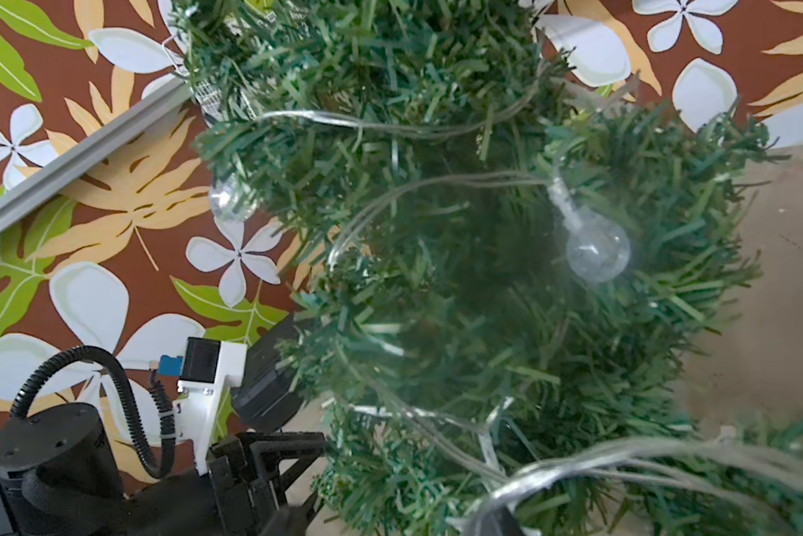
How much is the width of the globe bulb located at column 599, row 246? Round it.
2 cm

